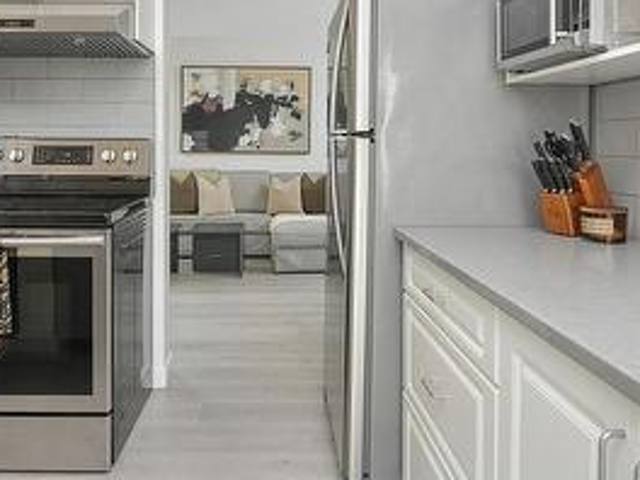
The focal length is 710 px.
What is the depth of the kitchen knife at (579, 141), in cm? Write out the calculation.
Edges: (574, 120), (583, 162)
Physical span across the view: about 12.2 cm
Apparent span = sqrt((583 - 574)^2 + (162 - 120)^2) = 43 px
Distance from the camera = focal length * physical span / apparent span = 710 * 12.2 / 43 = 201.4 cm
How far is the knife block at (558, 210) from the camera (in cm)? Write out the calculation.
Edges: (559, 190), (559, 235)
Physical span across the view: about 12.9 cm
Apparent span = 235 - 190 = 45 px
Distance from the camera = focal length * physical span / apparent span = 710 * 12.9 / 45 = 203.5 cm
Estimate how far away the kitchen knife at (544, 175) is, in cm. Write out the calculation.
Edges: (538, 158), (550, 191)
Physical span across the view: about 10.5 cm
Apparent span = sqrt((550 - 538)^2 + (191 - 158)^2) = 35 px
Distance from the camera = focal length * physical span / apparent span = 710 * 10.5 / 35 = 213.0 cm
